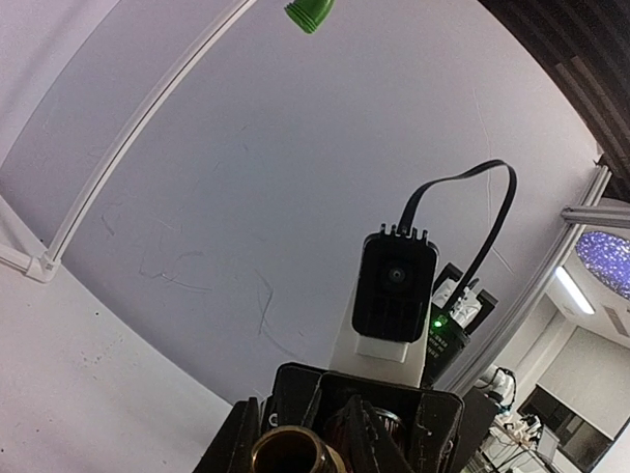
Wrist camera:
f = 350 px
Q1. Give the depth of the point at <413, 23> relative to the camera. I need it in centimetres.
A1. 59.6 cm

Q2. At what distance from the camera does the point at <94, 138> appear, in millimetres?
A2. 566 mm

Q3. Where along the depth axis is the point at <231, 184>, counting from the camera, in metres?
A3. 0.599 m

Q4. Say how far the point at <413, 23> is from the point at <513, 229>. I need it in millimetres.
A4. 464 mm

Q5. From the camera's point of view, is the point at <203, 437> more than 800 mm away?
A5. no

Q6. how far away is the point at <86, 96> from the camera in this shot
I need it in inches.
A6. 22.1 in

